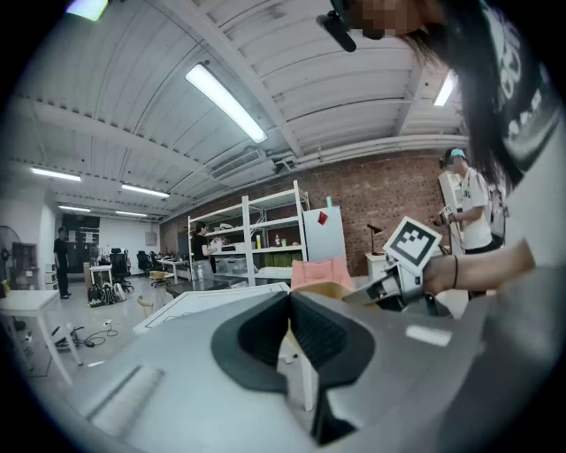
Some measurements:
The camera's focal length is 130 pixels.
(1) How far back from the lens is the point at (x=309, y=150)?
Options: 1.29 m | 2.63 m
Solution: 2.63 m
(2) How far back from the lens is the point at (x=213, y=303)?
Options: 1.48 m | 3.14 m | 0.70 m | 6.64 m
Solution: 0.70 m
(3) How far back from the lens is the point at (x=344, y=160)?
Options: 2.41 m | 1.41 m
Solution: 2.41 m
(4) How far back from the lens is the point at (x=253, y=241)?
Options: 1.35 m | 2.89 m
Solution: 2.89 m
(5) How far back from the lens is the point at (x=190, y=157)?
Options: 1.02 m | 0.47 m | 2.21 m
Solution: 2.21 m
(6) How far back from the lens is the point at (x=187, y=206)?
Options: 2.21 m | 0.57 m | 4.34 m | 1.12 m
Solution: 4.34 m
(7) please estimate depth for the point at (x=317, y=188)
Options: 2.59 m | 5.38 m
Solution: 2.59 m
(8) dist the point at (x=187, y=206) to the point at (x=317, y=188)?
Options: 4.66 m | 9.05 m | 2.40 m
Solution: 4.66 m
